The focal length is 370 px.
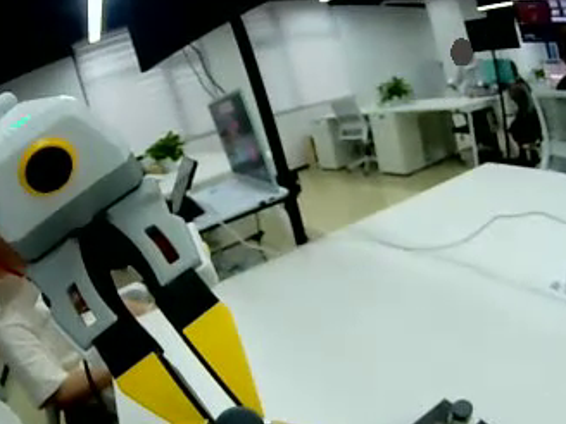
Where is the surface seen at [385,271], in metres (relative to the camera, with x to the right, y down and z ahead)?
(0.178, 0.098, 0.607)

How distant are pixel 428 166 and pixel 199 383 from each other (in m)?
4.289

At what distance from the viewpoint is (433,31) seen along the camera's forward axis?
549.7 cm

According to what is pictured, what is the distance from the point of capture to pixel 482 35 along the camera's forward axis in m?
3.077

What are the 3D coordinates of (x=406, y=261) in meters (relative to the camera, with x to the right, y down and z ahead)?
(0.221, 0.083, 0.624)

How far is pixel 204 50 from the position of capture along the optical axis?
4469 millimetres

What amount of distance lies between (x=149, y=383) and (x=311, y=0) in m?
5.954

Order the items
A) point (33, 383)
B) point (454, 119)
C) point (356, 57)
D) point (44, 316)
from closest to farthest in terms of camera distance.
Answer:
point (33, 383), point (44, 316), point (454, 119), point (356, 57)

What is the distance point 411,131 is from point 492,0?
3443 millimetres

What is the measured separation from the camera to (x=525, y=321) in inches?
15.28

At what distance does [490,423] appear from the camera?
269 millimetres

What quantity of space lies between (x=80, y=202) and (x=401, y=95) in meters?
4.665

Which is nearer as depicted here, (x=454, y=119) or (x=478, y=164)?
(x=478, y=164)

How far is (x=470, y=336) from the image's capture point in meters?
0.397

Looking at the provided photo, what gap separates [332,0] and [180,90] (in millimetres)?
2896

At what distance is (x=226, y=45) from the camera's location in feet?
14.874

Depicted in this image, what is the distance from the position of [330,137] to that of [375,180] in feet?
3.244

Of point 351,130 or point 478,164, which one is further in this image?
point 351,130

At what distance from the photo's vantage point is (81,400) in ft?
2.148

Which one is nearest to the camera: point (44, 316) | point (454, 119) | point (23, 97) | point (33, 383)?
point (33, 383)

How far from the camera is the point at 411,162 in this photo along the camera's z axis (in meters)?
3.960

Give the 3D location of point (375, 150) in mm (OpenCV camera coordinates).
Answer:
(1089, -723, 4175)

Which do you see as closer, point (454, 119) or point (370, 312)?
point (370, 312)
